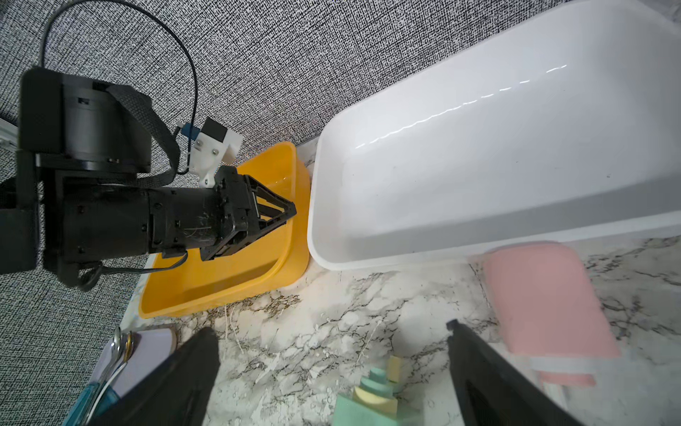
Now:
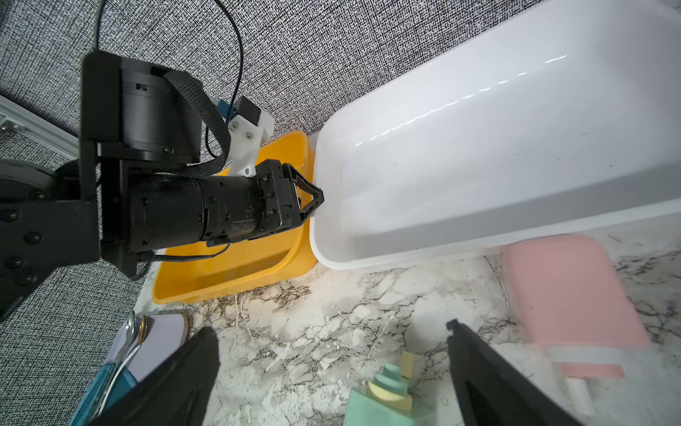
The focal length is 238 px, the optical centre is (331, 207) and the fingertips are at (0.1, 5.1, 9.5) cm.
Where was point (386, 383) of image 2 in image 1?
[372, 387]
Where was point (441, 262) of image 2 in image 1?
[425, 266]
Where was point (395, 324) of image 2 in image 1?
[382, 329]
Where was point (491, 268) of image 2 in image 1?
[472, 271]
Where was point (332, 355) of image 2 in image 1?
[322, 364]
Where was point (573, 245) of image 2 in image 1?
[550, 253]
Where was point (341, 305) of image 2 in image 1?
[330, 312]
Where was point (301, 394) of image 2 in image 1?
[291, 404]
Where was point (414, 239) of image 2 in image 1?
[409, 242]
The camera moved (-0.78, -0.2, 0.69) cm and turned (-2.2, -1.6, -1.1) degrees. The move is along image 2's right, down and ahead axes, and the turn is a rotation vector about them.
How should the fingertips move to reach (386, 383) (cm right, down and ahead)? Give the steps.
In image 1: (372, 387)
Lens distortion: small
With the camera's turn undone = (372, 387) rotated by (2.2, 1.6, 1.1) degrees = (374, 375)
Disparity in x = 374 - 386 = -12 px
Pixels from centre = 374 - 331 = 43 px
Depth = (focal length * move right - pixels from centre * move ahead) / disparity = (238 * (-0.78) - 43 * 0.69) / (-12) = (-185.64 - 29.67) / (-12) = -215.31 / (-12) = 17.9 cm
Right of the camera: about 4.2 cm
Down from the camera: about 12.4 cm
Offset = (right, down, depth) - fingertips = (4.2, 12.4, 17.9) - (0.1, 5.1, 9.5) = (4.1, 7.3, 8.4) cm
Between the fingers? no
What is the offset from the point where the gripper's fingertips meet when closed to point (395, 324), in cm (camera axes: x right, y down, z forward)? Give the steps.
In image 1: (382, 329)
Lens distortion: small
With the camera's turn undone = (382, 329) rotated by (2.2, 1.6, 1.1) degrees = (386, 319)
Disparity in x = 386 - 395 = -9 px, too small to triangulate
Depth: about 26.7 cm
Right of the camera: about 7.1 cm
Down from the camera: about 12.3 cm
Offset = (right, down, depth) - fingertips = (7.1, 12.3, 26.7) - (0.1, 5.1, 9.5) = (7.0, 7.2, 17.2) cm
Between the fingers? no
